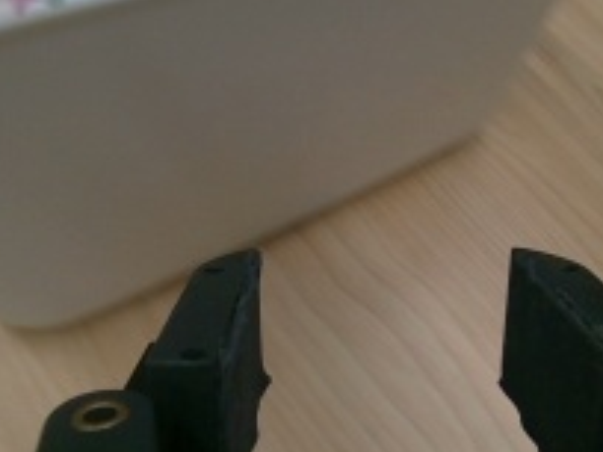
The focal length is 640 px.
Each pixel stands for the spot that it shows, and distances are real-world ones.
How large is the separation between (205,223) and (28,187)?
0.072m

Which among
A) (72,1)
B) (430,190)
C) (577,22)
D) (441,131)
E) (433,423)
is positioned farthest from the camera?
(577,22)

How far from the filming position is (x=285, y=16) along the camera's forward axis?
0.505 ft

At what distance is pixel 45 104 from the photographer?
0.455ft

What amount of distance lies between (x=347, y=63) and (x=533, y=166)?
0.156 meters

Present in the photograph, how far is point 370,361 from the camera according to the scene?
0.813ft

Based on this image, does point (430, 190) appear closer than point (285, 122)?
No

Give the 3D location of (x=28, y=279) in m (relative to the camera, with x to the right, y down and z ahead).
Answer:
(-0.083, 0.016, 0.198)

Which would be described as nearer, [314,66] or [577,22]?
[314,66]

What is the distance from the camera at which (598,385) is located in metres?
0.070

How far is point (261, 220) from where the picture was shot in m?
0.243

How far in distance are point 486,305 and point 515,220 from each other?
48 millimetres

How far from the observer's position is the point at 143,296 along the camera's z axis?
25.2 cm

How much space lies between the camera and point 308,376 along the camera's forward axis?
242 mm

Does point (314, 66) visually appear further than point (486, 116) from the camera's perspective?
No

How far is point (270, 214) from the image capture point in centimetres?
24.4

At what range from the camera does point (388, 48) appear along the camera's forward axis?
0.629ft

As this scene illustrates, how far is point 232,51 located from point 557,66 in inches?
9.75

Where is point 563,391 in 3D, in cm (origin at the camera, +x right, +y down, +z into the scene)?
(3.3, 2.1, 7.9)

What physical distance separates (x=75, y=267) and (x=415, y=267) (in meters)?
0.137

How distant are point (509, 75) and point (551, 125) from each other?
0.069m

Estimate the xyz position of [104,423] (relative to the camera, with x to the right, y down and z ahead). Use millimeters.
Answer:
(-20, 21, 66)

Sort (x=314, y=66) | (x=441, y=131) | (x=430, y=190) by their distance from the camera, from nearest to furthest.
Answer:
1. (x=314, y=66)
2. (x=441, y=131)
3. (x=430, y=190)
